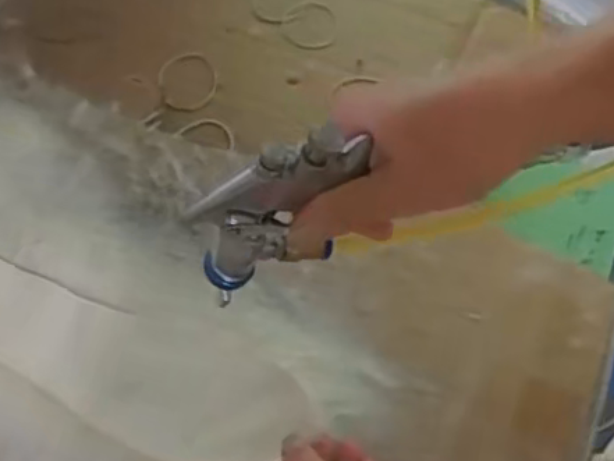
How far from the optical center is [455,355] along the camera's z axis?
563mm

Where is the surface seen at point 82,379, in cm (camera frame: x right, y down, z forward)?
(-14.4, 9.6, 50.4)

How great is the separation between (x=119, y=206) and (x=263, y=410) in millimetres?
189

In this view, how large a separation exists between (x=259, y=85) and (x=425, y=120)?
1.155 ft

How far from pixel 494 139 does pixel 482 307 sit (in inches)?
10.26

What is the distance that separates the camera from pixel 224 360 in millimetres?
526

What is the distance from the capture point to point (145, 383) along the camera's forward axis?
51.1cm

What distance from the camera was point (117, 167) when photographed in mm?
602

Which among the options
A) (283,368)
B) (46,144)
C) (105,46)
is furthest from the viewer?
(105,46)

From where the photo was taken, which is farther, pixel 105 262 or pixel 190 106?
pixel 190 106

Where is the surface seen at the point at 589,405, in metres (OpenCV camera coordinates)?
(0.192, 0.119, 0.557)

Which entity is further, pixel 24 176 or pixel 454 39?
pixel 454 39

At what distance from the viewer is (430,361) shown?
56.0 centimetres

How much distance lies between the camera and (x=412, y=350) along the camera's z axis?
0.56m

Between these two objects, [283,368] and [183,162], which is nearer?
[283,368]

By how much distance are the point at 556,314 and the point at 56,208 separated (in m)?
0.37

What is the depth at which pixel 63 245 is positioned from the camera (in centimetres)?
56.4

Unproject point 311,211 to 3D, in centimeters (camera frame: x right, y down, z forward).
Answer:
(0.2, -0.9, 36.4)

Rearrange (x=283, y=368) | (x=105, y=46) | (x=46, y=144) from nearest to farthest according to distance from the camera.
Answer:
1. (x=283, y=368)
2. (x=46, y=144)
3. (x=105, y=46)

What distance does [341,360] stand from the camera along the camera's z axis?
21.67 inches

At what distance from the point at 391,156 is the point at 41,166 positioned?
0.35 meters

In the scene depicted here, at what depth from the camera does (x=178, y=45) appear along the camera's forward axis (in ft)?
2.27

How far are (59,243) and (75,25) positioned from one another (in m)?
0.24
